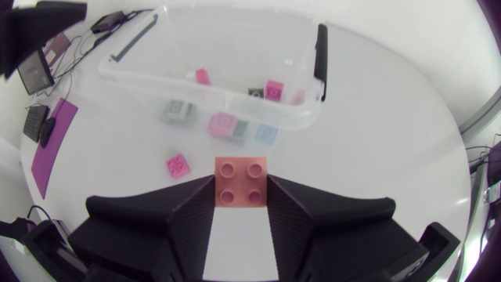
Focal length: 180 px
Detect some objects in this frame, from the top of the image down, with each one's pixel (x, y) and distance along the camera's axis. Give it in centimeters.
1. clear plastic container: [255, 64], 31.5 cm
2. pink toy brick: [202, 77], 34.1 cm
3. pink toy brick: [274, 89], 31.9 cm
4. pink toy brick: [221, 124], 28.7 cm
5. light blue toy brick: [266, 134], 28.6 cm
6. pink toy brick: [178, 167], 27.1 cm
7. pink toy brick: [239, 182], 9.8 cm

